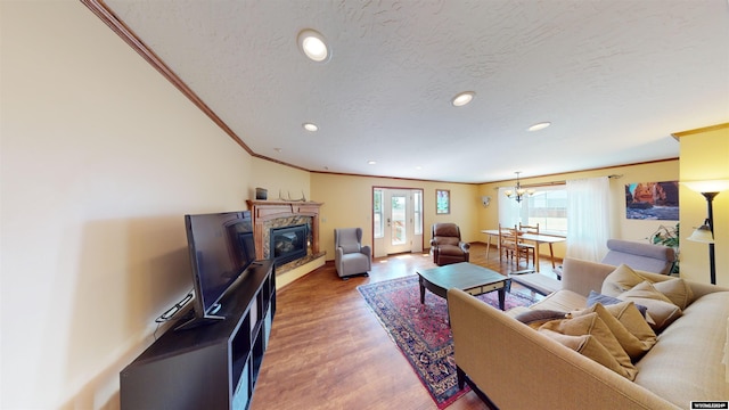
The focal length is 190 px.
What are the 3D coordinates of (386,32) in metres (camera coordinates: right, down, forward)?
(0.10, -0.80, 0.88)

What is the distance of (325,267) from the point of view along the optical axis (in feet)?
12.8

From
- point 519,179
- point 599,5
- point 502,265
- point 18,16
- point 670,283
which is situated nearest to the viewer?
point 18,16

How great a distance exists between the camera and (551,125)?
1.86m

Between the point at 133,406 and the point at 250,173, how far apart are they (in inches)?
93.4

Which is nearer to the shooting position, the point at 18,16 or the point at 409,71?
the point at 18,16

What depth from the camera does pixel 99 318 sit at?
0.81m

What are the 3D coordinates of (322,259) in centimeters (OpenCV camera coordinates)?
(-86, 113, 395)

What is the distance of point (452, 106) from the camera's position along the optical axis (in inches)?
58.8

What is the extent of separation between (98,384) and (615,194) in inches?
267

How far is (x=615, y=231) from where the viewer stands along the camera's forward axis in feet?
12.1

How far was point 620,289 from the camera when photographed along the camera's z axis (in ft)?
5.01

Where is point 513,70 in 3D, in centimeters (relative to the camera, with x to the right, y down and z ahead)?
(87, -79, 111)

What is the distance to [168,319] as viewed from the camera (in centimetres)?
106

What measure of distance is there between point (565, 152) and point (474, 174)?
167cm

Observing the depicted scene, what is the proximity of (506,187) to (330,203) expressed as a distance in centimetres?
478

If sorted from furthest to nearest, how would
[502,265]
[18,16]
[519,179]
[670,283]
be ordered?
[519,179] > [502,265] > [670,283] > [18,16]

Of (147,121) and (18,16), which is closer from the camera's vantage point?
(18,16)

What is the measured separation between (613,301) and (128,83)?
10.3 feet

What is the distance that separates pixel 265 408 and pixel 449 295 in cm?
148

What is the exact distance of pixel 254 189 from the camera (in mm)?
2762

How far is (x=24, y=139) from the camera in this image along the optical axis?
610 millimetres

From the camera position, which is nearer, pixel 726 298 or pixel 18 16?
pixel 18 16
